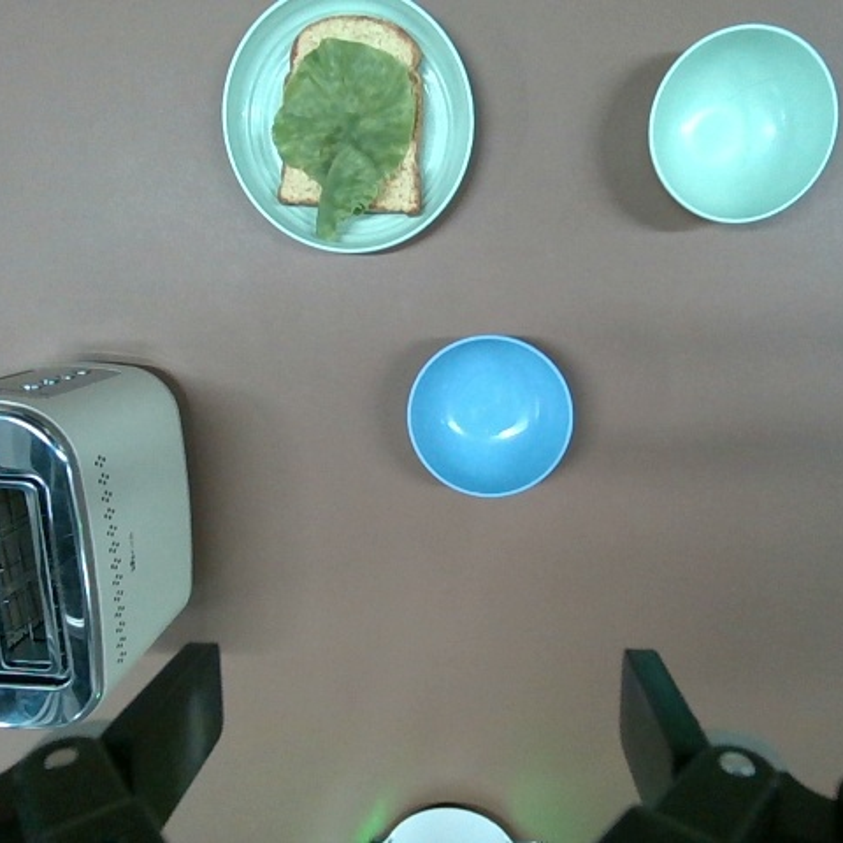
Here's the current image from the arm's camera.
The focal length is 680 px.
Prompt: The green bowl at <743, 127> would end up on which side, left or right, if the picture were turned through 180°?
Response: left

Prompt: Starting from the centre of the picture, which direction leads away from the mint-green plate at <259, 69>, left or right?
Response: right

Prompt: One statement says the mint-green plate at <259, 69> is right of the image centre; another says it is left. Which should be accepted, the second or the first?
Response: the second

